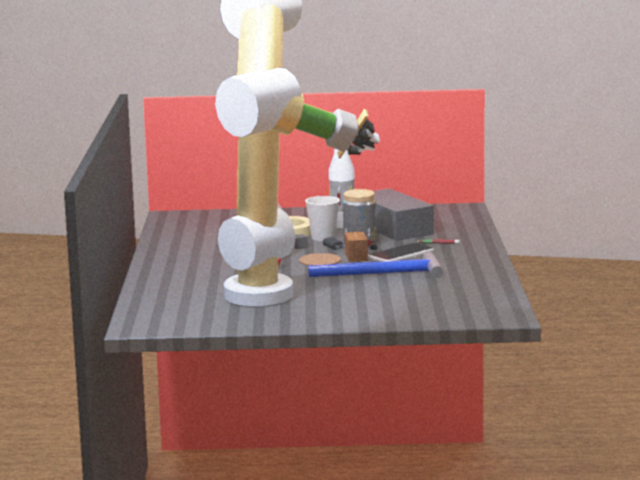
[request] Guess how far the hammer at pixel (379,267) is from the lens. Roughly is fine.
[reply] The range from the camera to the hammer at pixel (379,267) is 3.5 m.
[request] 5 m: is the cup at pixel (322,216) farther than that from the camera? Return a boolean.
[reply] False
[request] How distant is the jar at pixel (360,214) from the cup at pixel (322,216)? Roughly is fine.
[reply] From the cup at pixel (322,216) to the jar at pixel (360,214) it is 0.1 m.
